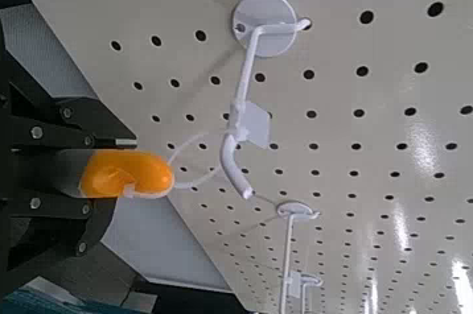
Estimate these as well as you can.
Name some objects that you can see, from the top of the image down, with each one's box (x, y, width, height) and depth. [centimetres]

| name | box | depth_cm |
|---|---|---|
| white metal display hook | [277, 202, 43, 112] | 26.7 |
| white metal display hook | [301, 273, 23, 41] | 38.7 |

